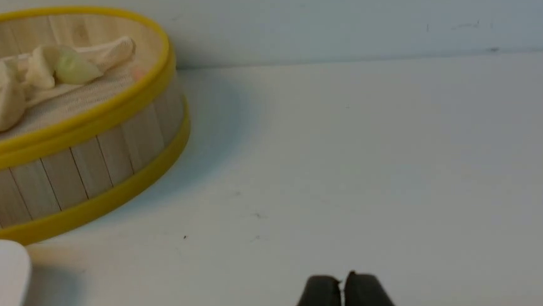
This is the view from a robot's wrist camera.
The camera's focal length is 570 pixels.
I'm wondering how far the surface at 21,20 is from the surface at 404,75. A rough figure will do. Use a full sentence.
A straight line from the surface at 404,75 to the surface at 21,20 would be 35 centimeters long.
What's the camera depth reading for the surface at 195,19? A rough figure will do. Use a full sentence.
From where the picture was taken, the surface at 195,19 is about 57 centimeters away.
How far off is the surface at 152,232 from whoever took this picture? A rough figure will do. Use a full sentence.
The estimated depth of the surface at 152,232 from the camera is 37 centimeters.
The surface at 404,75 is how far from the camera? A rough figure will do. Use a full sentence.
The surface at 404,75 has a depth from the camera of 53 centimeters.
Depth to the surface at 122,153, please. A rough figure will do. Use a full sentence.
The photo places the surface at 122,153 at a depth of 40 centimeters.
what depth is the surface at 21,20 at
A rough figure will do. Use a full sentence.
The range from the camera to the surface at 21,20 is 55 centimeters.
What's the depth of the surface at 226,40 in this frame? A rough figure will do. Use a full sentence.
The range from the camera to the surface at 226,40 is 58 centimeters.
